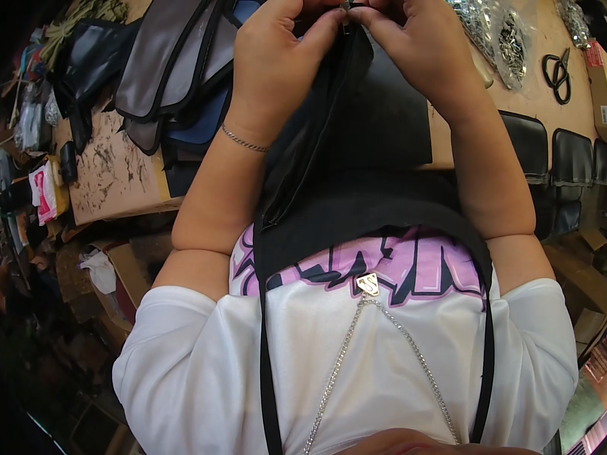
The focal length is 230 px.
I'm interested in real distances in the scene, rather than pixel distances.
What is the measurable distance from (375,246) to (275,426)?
0.500 ft

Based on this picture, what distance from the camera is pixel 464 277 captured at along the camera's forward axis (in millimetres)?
154

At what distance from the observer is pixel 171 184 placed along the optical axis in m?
0.337

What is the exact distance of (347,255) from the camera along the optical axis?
17.6cm

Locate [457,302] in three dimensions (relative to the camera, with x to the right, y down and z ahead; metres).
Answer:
(0.113, 0.057, 0.141)

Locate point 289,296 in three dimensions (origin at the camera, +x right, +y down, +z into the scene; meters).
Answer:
(-0.011, 0.048, 0.158)

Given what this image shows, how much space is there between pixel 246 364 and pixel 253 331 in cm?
2.8

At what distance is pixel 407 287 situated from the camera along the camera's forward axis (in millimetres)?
166

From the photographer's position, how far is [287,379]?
129 mm

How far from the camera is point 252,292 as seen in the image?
18.0 centimetres

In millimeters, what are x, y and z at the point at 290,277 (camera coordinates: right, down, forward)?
(-11, 39, 178)

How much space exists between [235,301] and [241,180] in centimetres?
11.0

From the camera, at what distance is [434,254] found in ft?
0.546

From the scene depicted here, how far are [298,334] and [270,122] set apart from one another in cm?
15.8

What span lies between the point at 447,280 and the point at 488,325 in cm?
5.7

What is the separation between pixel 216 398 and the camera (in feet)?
0.378

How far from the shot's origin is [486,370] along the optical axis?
0.110 m

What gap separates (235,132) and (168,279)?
150 mm
